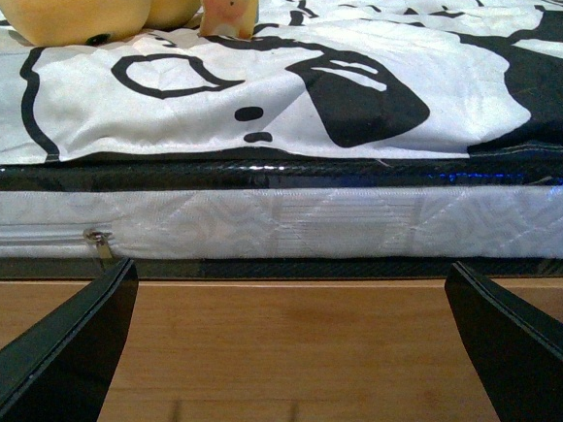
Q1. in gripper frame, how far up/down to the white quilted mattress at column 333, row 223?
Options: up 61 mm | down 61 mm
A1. down 61 mm

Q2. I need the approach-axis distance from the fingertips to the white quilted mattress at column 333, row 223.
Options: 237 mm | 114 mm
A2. 114 mm

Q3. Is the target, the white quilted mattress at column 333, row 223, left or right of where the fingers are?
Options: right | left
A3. right

